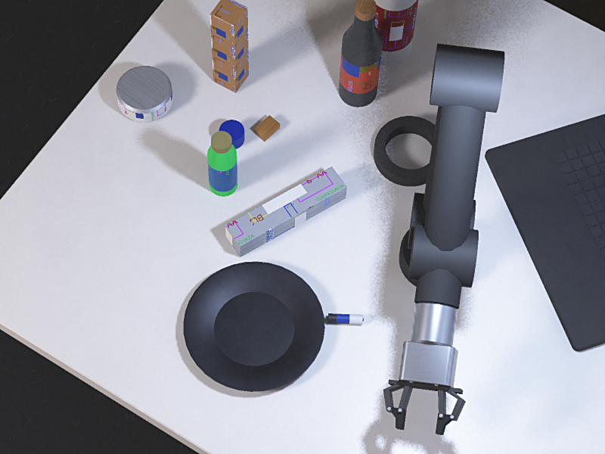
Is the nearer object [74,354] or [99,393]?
[74,354]

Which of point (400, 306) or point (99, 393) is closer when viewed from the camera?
point (400, 306)

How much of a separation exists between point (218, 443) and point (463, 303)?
412 millimetres

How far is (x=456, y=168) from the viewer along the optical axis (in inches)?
84.52

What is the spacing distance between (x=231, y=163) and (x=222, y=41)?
190 mm

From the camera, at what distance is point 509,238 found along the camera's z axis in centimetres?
244.3

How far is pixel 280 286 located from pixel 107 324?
25.5 cm

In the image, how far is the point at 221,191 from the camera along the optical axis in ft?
8.034

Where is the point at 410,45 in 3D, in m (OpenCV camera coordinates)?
(0.167, -0.281, 2.560)

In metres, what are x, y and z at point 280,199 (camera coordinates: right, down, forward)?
(-0.032, -0.041, 2.422)

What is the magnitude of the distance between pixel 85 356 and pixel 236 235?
0.910 ft

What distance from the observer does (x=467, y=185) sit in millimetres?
2166

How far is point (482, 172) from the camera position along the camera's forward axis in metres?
2.492

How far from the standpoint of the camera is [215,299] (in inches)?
93.64

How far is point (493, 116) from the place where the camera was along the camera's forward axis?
253.7 cm

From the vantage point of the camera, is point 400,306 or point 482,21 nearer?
point 400,306

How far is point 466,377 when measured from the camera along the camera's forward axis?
7.682 ft
